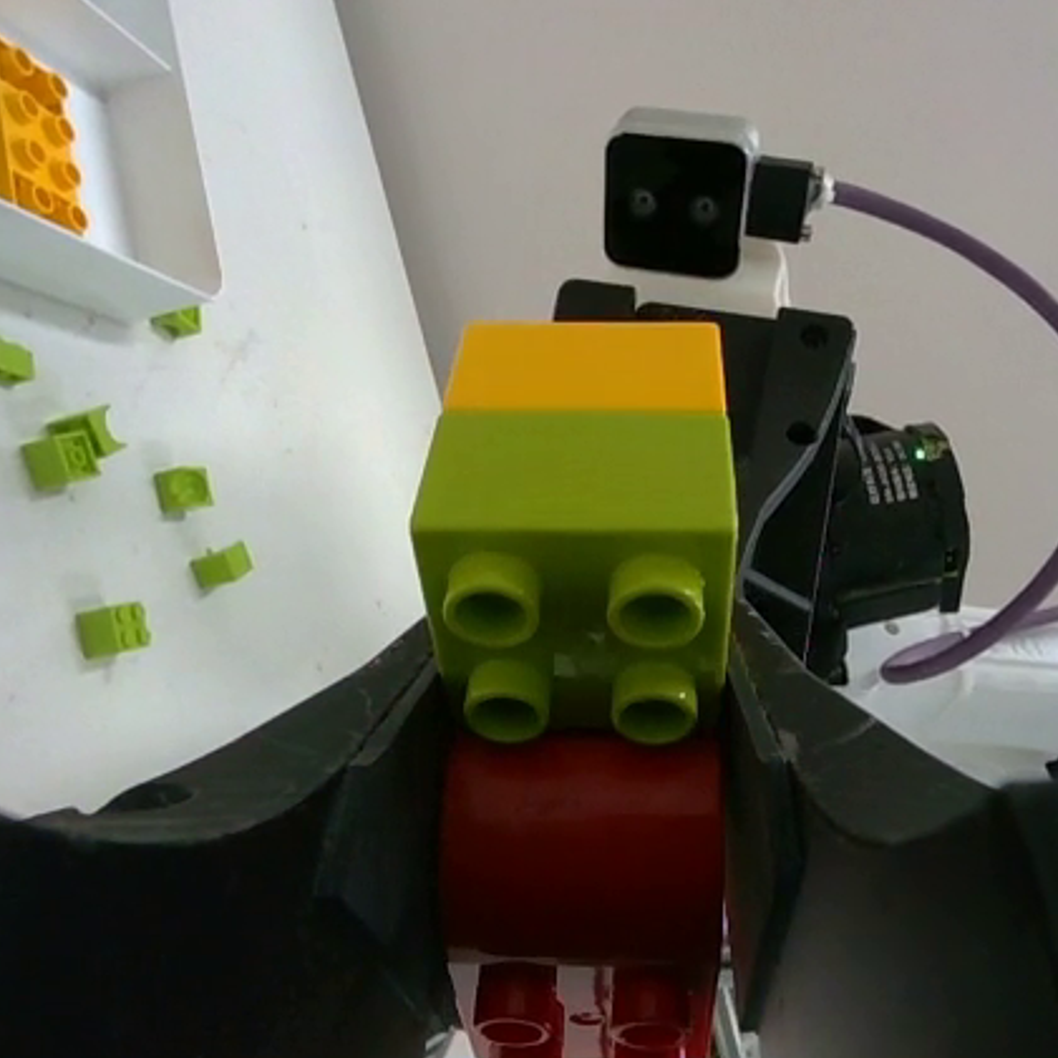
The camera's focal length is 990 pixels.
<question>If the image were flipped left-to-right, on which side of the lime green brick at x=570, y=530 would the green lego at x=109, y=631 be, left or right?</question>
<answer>Right</answer>
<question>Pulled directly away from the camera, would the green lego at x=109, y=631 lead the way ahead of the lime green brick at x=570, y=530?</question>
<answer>Yes</answer>
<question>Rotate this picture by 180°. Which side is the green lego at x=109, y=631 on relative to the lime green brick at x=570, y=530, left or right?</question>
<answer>Right</answer>
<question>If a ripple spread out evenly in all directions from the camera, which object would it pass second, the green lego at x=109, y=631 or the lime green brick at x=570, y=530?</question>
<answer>The green lego</answer>
